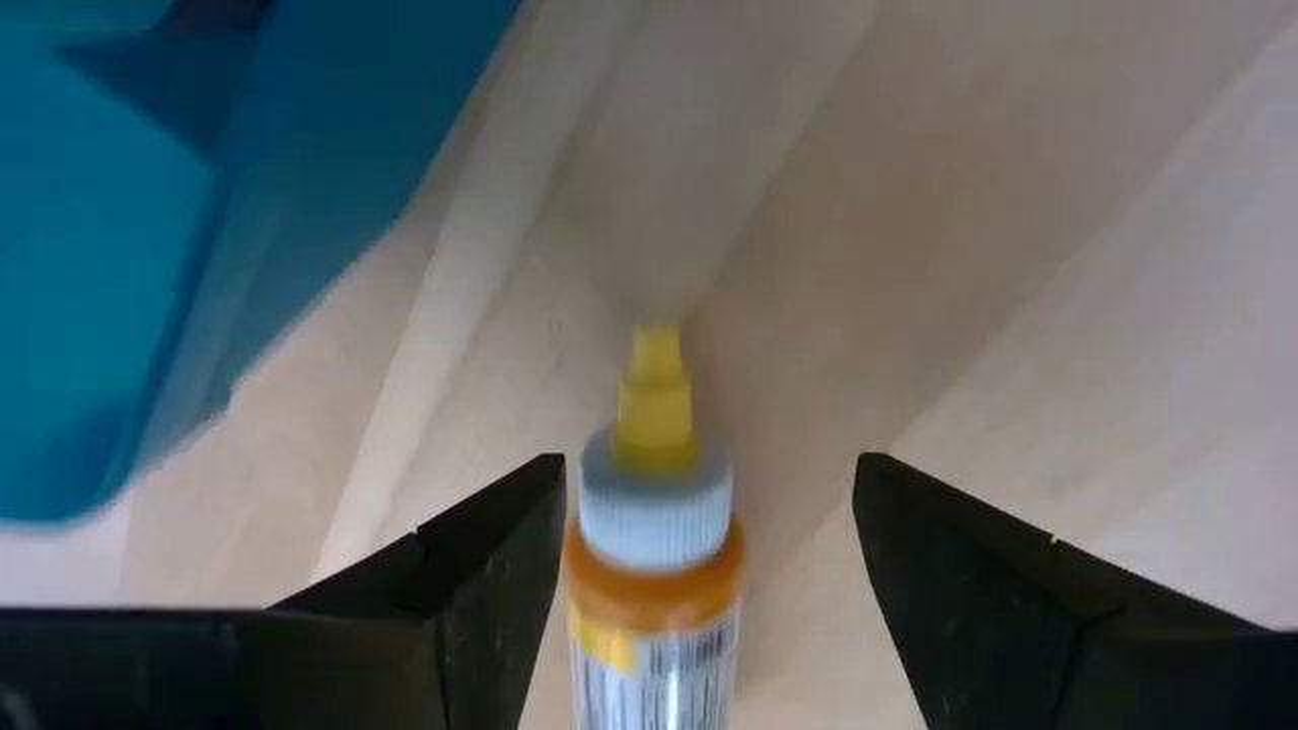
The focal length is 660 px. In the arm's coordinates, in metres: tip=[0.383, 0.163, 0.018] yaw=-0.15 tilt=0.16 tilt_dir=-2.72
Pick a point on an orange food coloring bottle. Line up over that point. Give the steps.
Orange food coloring bottle: pixel (650, 591)
Spot straight below the gripper: (715, 486)
Error right in the picture ≈ -0.010 m
Error up in the picture ≈ -0.017 m
Picture right, in the arm's axes = (cos(yaw), sin(yaw)) = (cos(-0.15), sin(-0.15)) = (0.989, -0.149)
Picture up, in the arm's axes = (-sin(yaw), cos(yaw)) = (0.149, 0.989)
Move = error right × picture right + error up × picture up = -0.010 × (0.989, -0.149) + (-0.017) × (0.149, 0.989) = (-0.012, -0.015) m
Goal = tip + move = (0.383, 0.163) + (-0.012, -0.015) = (0.371, 0.148) m
Distance to move = √((-0.012)² + (-0.015)²) = 0.019 m
Lined up before the move (within 0.02 m)? 0.019 < 0.02, so yes
